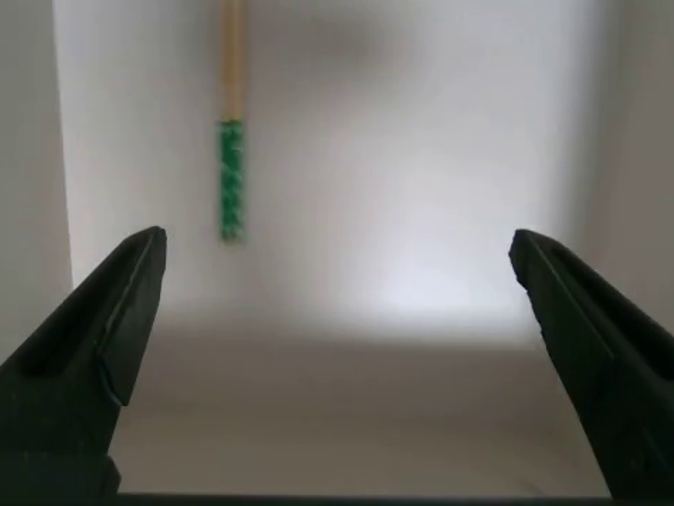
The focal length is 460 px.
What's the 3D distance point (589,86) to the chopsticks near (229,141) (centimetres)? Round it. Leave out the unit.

22

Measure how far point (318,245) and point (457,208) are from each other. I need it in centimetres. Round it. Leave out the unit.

9

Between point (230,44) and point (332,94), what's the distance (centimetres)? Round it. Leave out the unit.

7

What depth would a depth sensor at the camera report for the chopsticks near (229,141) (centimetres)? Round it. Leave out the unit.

28

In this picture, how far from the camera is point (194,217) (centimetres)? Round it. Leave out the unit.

30

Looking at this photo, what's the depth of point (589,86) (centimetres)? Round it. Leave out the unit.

28

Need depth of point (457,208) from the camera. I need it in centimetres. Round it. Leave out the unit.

30

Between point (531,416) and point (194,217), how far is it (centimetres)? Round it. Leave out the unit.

26

